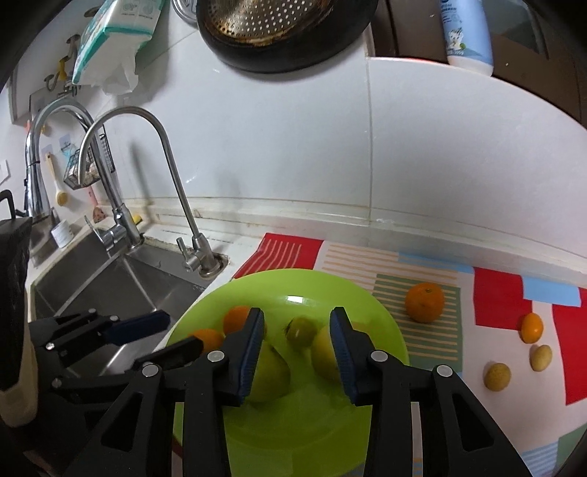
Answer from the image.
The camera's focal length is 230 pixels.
far object pixel <141, 240> vs pixel <351, 285>: pixel <141, 240>
camera range to pixel <409, 351>: 17.5 cm
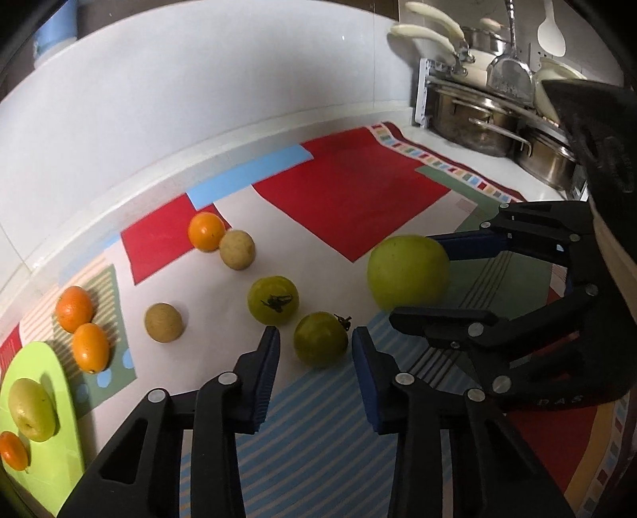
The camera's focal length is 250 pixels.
far object pixel <340, 292> vs pixel <205, 199>: pixel <205, 199>
camera range to pixel <370, 467>: 8.7 cm
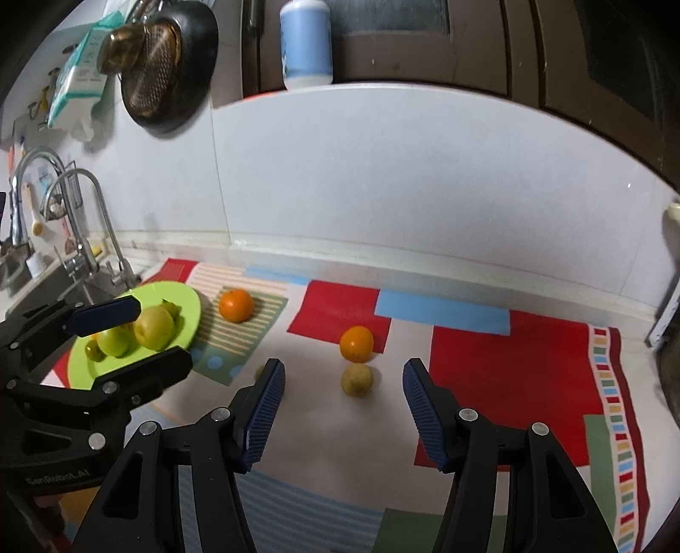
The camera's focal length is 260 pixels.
far object pixel <353, 383> vs pixel <334, 457>: pixel <353, 383>
camera range to pixel <280, 346>: 25.9 cm
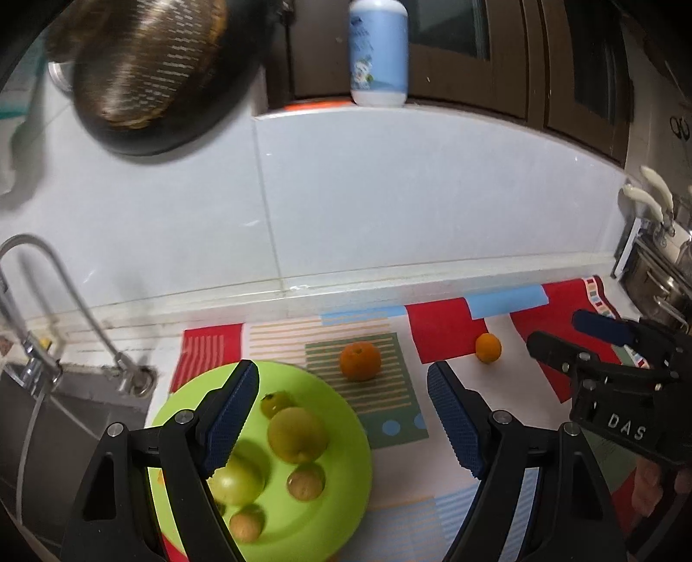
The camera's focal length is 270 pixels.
far object pixel <227, 108> vs pixel <485, 303>: pixel <485, 303>
camera range to pixel <312, 80>: 22.9 cm
